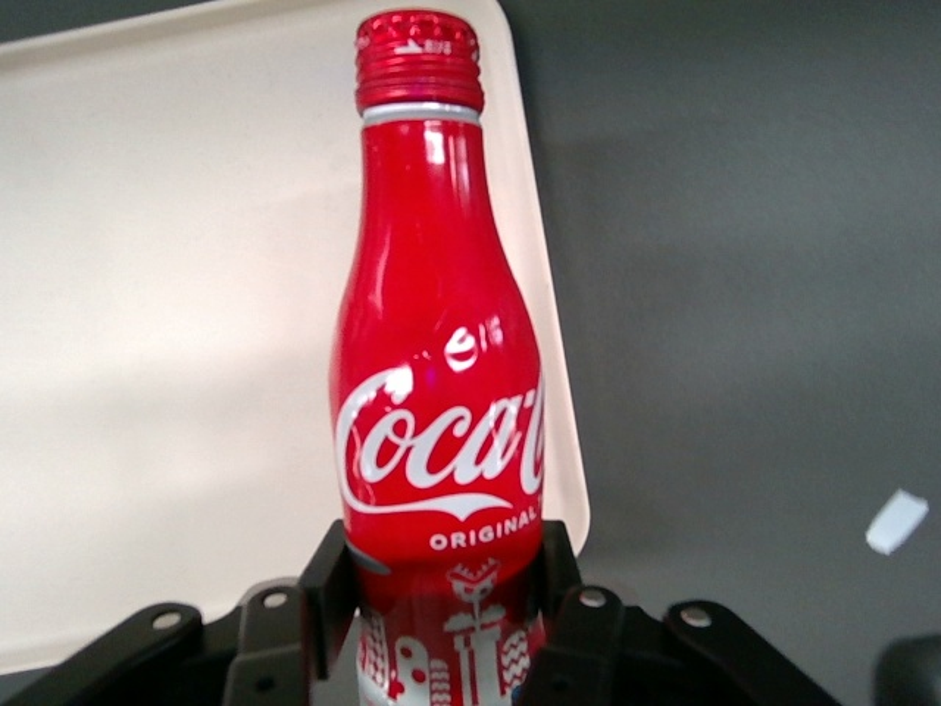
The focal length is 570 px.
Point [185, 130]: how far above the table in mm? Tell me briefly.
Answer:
Its height is 0 mm.
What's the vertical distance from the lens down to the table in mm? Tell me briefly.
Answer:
It's 250 mm up.
